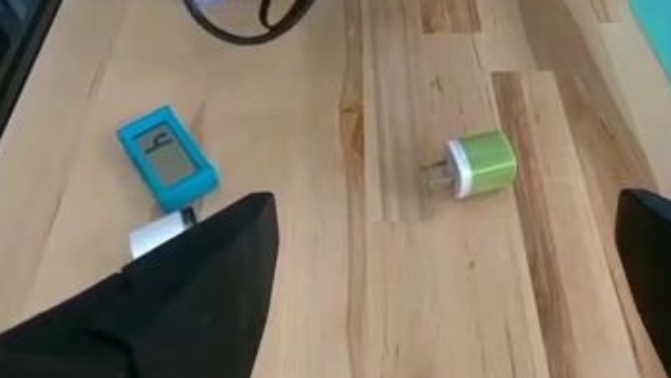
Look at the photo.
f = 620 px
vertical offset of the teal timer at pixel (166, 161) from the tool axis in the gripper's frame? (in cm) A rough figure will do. The up/down offset of the teal timer at pixel (166, 161) from the tool axis, in the gripper frame, is 10 cm down.
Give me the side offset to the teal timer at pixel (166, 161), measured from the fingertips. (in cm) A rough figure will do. 15 cm left, more or less.
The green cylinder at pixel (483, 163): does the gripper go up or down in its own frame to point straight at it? In the gripper's own frame, the vertical direction toward the green cylinder at pixel (483, 163) is down.
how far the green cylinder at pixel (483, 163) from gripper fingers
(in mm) The gap is 241 mm.
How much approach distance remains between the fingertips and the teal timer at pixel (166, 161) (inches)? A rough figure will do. The teal timer at pixel (166, 161) is 9 in ahead.
